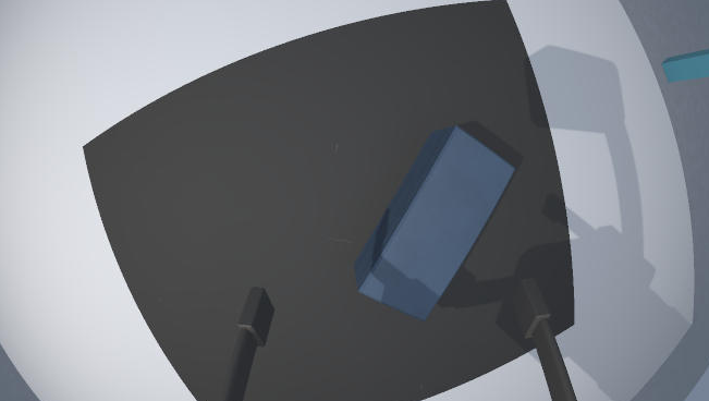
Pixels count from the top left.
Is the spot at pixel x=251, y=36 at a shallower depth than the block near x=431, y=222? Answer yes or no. no
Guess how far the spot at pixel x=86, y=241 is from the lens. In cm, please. The distance from the camera to the spot at pixel x=86, y=241 is 22.4 cm.
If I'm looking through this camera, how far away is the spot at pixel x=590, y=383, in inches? The spot at pixel x=590, y=383 is at a depth of 11.2 in.
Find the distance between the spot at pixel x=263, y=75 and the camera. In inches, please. In this image, the depth of the spot at pixel x=263, y=75 is roughly 8.5 in.
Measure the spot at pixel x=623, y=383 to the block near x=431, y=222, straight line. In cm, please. Taking depth into account, the spot at pixel x=623, y=383 and the block near x=431, y=222 are 50.2 cm apart.
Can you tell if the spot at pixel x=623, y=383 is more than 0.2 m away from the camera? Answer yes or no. yes
